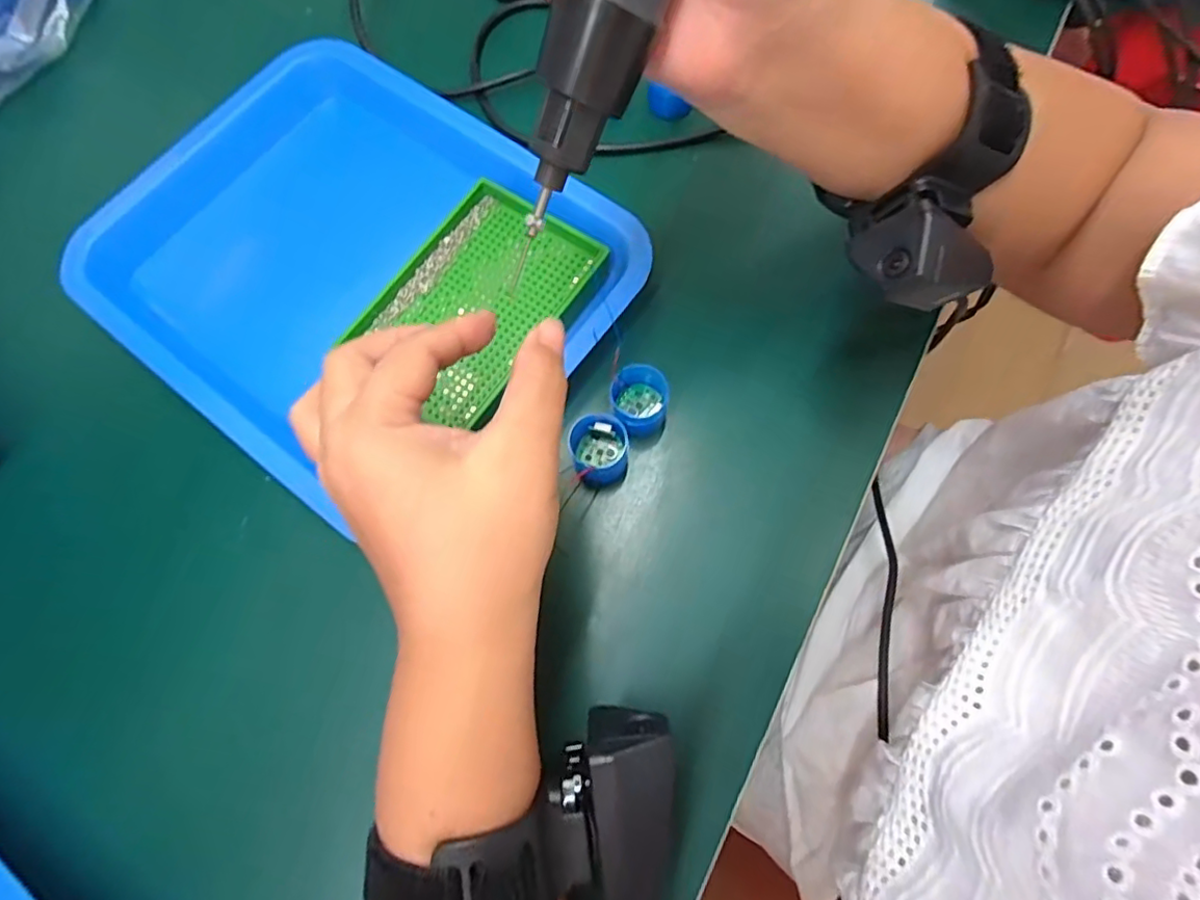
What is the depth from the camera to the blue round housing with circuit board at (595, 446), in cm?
31.2
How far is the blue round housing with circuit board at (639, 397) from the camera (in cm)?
31.5
